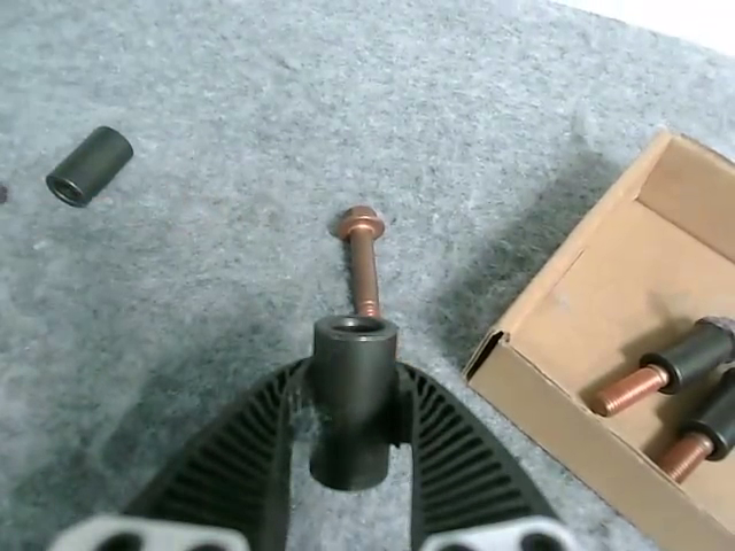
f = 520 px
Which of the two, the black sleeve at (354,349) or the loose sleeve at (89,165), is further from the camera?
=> The loose sleeve
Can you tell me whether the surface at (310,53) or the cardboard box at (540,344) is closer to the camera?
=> The cardboard box at (540,344)
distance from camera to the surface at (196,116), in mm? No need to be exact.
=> 253 mm
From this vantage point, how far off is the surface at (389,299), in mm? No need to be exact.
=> 210 mm
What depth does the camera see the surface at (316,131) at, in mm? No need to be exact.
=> 260 mm
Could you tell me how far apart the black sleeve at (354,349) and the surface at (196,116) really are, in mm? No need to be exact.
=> 189 mm
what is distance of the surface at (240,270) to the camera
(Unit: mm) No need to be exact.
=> 207 mm
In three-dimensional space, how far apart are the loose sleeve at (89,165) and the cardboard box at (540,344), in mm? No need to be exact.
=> 195 mm
